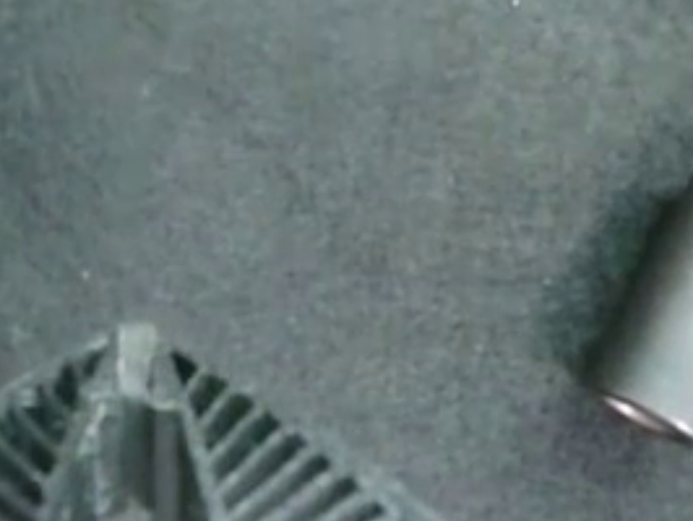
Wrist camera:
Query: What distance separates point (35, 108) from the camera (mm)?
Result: Somewhere near 146 mm.
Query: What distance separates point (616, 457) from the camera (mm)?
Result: Somewhere near 162 mm.
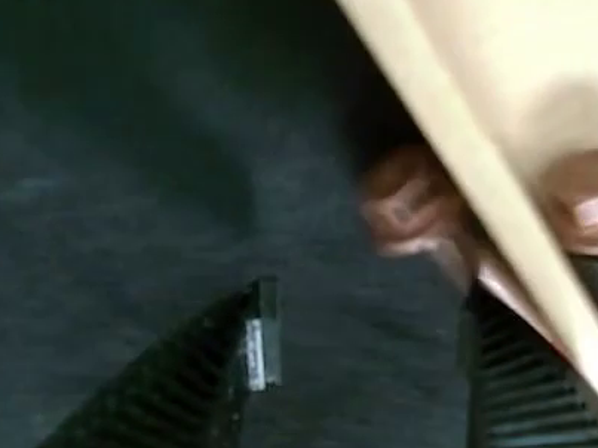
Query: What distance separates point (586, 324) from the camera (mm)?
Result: Somewhere near 105 mm.
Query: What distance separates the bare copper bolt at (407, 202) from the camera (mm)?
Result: Somewhere near 118 mm.
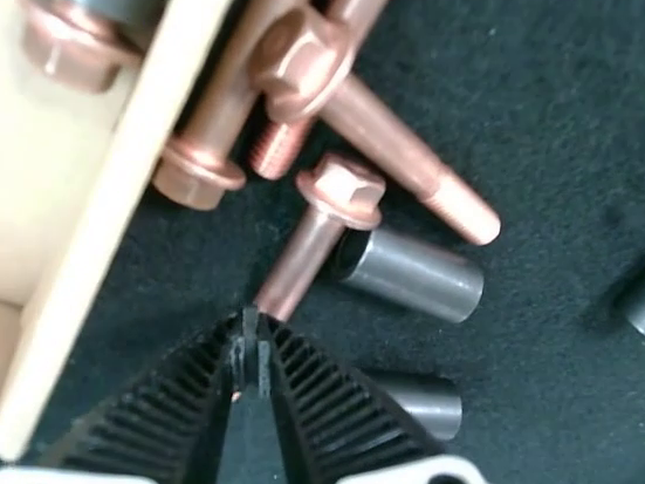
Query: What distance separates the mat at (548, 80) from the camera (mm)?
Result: Somewhere near 138 mm.
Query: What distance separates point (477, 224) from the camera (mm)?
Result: Somewhere near 149 mm.
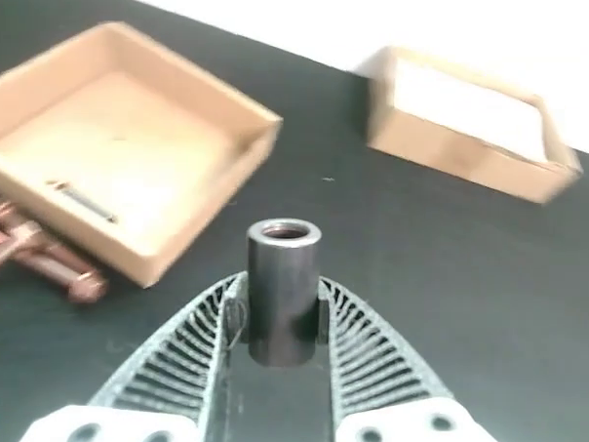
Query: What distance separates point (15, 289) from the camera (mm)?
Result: Somewhere near 268 mm.
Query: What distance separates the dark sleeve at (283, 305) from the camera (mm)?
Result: Somewhere near 119 mm.
